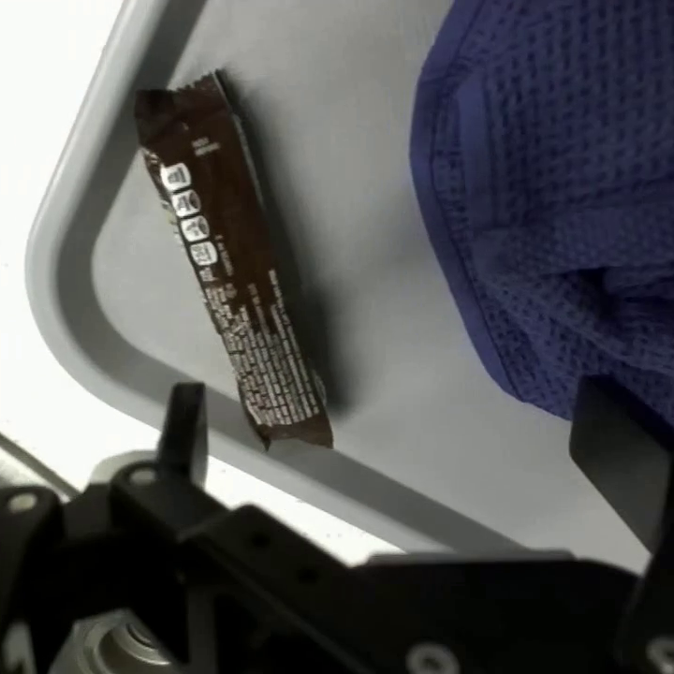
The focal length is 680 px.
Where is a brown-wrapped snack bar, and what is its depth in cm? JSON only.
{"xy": [191, 134], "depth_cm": 20.9}
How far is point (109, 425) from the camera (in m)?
0.29
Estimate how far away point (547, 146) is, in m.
0.18
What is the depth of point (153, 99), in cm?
21.0
